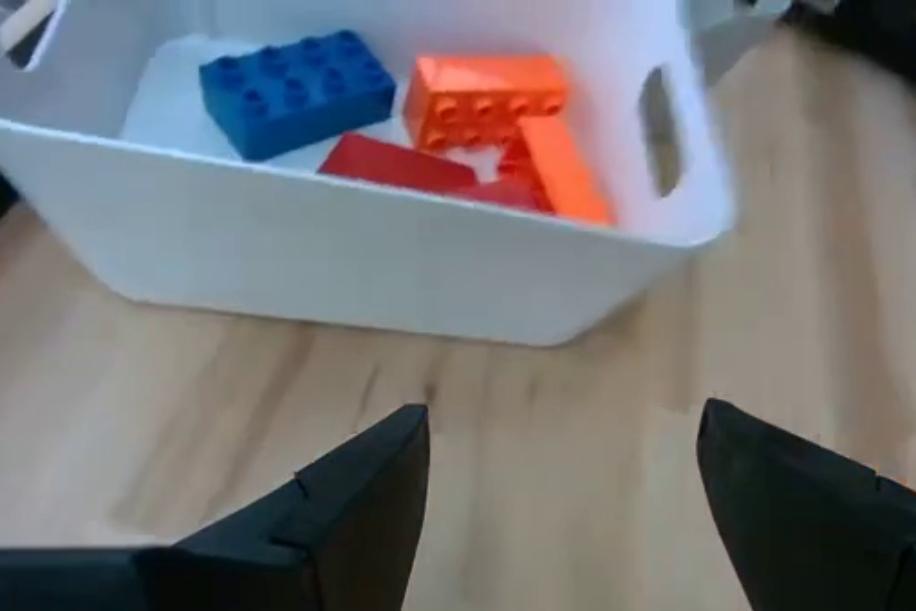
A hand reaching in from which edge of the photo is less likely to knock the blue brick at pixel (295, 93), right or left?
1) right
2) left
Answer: 1
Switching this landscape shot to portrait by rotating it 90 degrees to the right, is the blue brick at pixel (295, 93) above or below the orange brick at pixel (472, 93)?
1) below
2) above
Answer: 2
